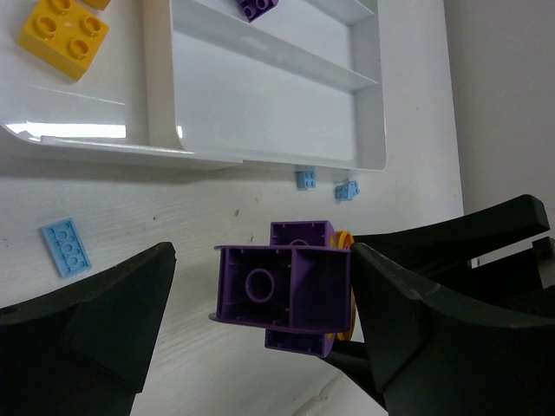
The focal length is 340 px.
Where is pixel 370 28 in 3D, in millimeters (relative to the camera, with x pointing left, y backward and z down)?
(-106, -388, -213)

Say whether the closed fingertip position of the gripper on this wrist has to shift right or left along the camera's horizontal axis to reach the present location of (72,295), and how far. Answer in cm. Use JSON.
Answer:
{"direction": "left", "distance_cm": 4.7}

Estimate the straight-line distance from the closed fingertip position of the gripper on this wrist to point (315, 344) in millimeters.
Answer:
51

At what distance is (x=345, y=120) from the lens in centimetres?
39.0

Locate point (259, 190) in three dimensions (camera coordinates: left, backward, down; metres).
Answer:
(0.017, -0.298, -0.020)

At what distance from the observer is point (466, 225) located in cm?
19.3

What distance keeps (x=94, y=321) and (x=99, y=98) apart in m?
0.168

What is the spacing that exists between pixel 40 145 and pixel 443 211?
0.605m

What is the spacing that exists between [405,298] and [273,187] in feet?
0.755

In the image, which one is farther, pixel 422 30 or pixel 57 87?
pixel 422 30

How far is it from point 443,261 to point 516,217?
4.9 centimetres

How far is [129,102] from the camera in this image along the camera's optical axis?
21.8 centimetres

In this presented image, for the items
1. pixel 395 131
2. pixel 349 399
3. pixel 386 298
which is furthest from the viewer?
pixel 395 131

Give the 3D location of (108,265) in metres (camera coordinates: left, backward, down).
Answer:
(0.106, -0.209, 0.033)

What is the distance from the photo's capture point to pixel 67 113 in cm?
19.3

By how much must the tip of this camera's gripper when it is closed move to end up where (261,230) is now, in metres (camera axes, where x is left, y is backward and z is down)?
(0.010, -0.149, 0.000)

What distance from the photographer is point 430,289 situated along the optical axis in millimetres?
91

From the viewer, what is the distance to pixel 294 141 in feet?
1.072

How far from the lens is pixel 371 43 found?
1.276ft

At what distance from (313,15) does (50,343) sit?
0.379 m

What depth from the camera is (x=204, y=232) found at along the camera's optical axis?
25.7 cm

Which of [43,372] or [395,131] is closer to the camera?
[43,372]

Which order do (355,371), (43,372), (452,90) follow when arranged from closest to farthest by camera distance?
(43,372)
(355,371)
(452,90)

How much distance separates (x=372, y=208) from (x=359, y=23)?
0.725 feet

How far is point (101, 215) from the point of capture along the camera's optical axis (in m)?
0.206

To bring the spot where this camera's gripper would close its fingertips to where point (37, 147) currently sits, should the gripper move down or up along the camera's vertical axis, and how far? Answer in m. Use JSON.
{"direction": "up", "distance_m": 0.047}

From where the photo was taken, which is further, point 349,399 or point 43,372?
point 349,399
